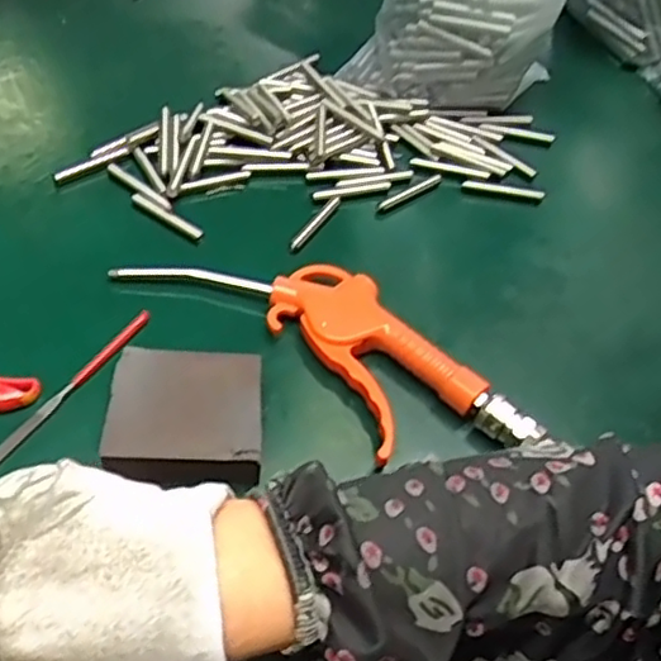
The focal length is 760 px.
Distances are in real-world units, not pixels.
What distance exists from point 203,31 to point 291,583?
0.588m

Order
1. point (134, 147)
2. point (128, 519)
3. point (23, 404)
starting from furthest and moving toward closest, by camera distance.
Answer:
point (134, 147)
point (23, 404)
point (128, 519)

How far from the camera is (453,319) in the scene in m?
0.522

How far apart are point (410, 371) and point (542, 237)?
17.1 cm

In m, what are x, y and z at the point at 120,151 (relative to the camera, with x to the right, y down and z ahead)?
(-0.149, -0.126, 0.548)

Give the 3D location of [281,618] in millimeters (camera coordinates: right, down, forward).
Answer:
(-16, 92, 235)

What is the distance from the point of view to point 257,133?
0.567 m

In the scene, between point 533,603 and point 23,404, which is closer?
point 533,603

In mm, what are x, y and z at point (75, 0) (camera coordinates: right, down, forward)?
(-226, -288, 690)

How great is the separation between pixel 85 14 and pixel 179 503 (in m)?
0.561

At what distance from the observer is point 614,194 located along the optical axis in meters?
0.695

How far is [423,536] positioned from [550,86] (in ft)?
1.963

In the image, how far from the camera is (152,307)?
0.485 metres

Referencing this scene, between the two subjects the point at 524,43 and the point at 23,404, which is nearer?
the point at 23,404

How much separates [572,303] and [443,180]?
0.457 feet

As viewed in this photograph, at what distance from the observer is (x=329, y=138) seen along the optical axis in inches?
23.42

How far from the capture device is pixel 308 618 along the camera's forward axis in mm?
235

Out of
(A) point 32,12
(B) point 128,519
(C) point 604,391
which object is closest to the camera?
(B) point 128,519

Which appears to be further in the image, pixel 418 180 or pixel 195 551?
pixel 418 180

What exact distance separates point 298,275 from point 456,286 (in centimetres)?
11.9

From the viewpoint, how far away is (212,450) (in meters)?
0.382

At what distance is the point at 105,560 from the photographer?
0.756ft

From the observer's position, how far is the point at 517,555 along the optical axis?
0.837 ft
